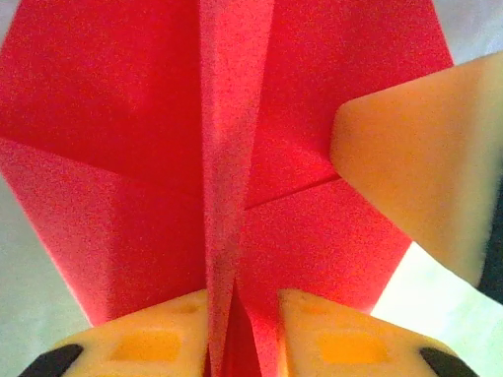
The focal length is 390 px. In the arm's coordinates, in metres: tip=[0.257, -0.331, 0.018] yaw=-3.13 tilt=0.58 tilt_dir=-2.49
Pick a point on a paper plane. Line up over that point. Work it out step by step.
Paper plane: pixel (116, 94)
Spot straight below the gripper: (241, 275)
Offset right in the picture ≈ -0.027 m
Offset up in the picture ≈ 0.045 m
Picture right, in the arm's axes = (cos(yaw), sin(yaw)) = (cos(-3.13), sin(-3.13)) = (-1.000, -0.012)
Picture up, in the arm's axes = (-sin(yaw), cos(yaw)) = (0.012, -1.000)
Move = offset right × picture right + offset up × picture up = -0.027 × (-1.000, -0.012) + 0.045 × (0.012, -1.000) = (0.028, -0.045) m
Target = tip + move = (0.257, -0.331) + (0.028, -0.045) = (0.285, -0.376) m
Length of the move = √(0.028² + (-0.045)²) = 0.053 m
Lined up already (within 0.02 m)? 0.053 ≥ 0.02, so no
